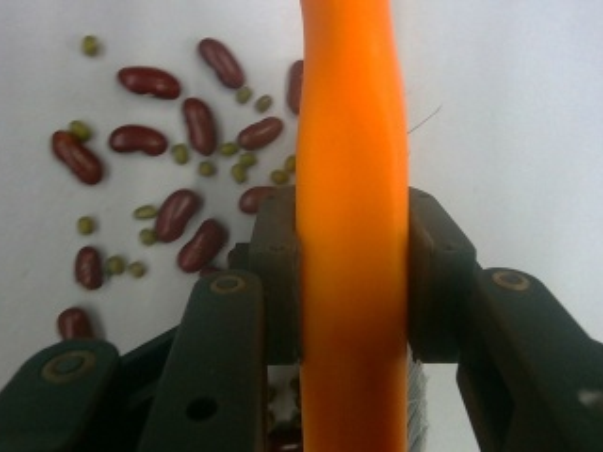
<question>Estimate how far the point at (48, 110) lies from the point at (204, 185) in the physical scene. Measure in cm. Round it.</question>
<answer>4 cm</answer>
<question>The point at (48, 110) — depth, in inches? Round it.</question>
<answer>4 in</answer>
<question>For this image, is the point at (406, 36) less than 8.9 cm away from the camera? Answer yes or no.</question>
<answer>no</answer>
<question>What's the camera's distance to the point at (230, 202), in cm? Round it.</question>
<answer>12 cm</answer>
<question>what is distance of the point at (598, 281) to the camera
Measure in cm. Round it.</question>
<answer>18 cm</answer>
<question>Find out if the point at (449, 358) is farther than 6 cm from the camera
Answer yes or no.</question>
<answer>yes</answer>
